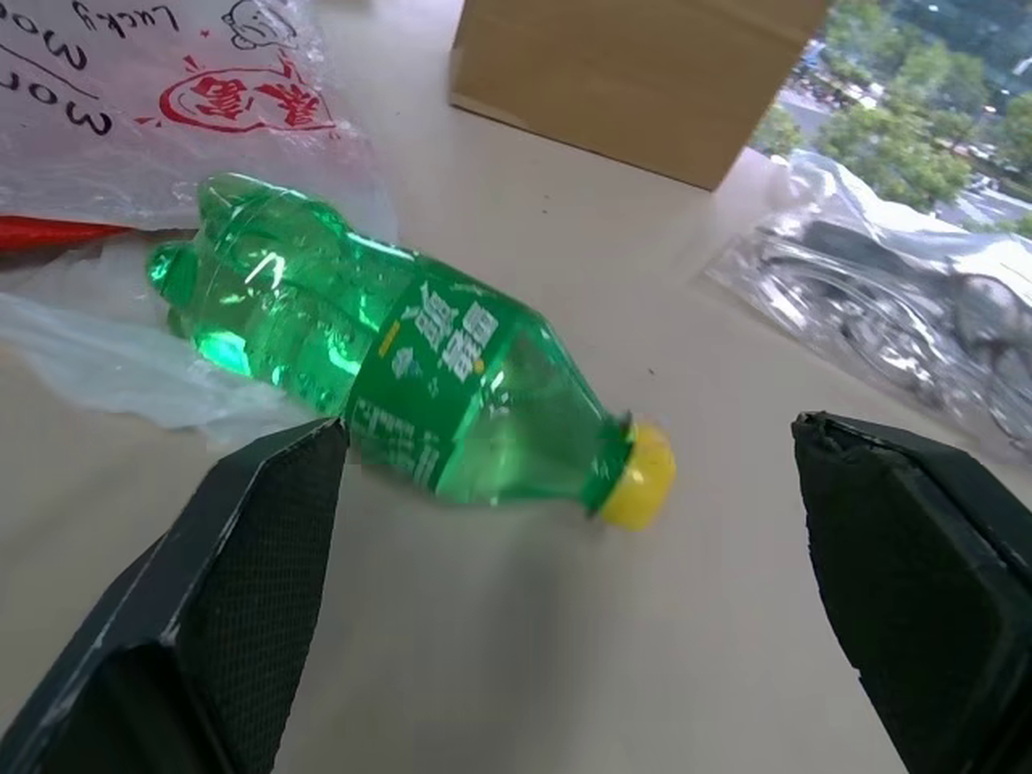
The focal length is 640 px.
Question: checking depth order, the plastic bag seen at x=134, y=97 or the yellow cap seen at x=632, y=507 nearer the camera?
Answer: The yellow cap

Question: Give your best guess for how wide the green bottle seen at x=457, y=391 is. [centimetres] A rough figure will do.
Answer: ~6 centimetres

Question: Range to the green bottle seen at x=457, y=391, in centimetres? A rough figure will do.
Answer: ~17 centimetres

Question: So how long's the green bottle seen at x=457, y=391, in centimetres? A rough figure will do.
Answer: ~16 centimetres

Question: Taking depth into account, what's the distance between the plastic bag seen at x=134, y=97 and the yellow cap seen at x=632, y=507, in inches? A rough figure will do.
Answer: ~8 inches

